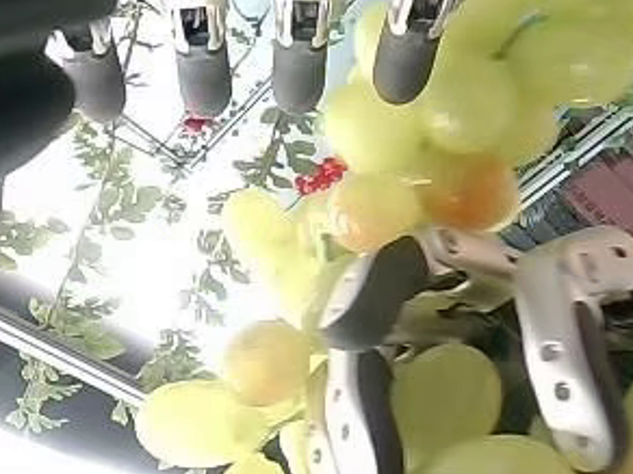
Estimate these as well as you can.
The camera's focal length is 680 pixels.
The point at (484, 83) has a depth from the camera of 7 inches.
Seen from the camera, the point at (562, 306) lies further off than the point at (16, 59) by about 4 inches.
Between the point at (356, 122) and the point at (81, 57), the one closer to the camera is the point at (81, 57).
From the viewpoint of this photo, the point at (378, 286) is 6 inches away.
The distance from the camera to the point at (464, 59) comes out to 7 inches.
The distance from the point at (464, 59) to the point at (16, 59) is 6 inches.
